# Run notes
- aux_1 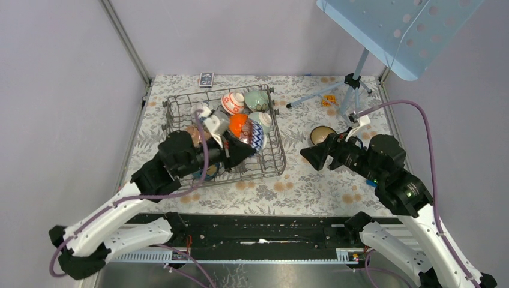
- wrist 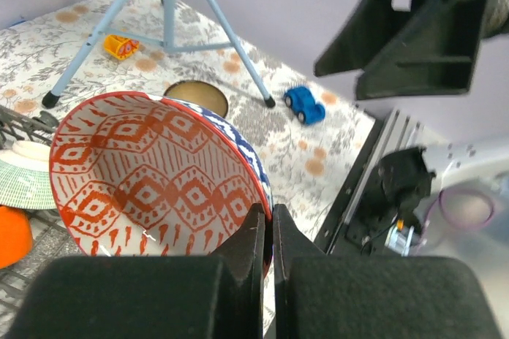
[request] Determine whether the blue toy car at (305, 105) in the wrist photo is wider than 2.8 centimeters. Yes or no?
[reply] Yes
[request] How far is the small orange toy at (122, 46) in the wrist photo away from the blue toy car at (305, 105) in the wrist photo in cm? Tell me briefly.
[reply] Approximately 38.1 centimeters.
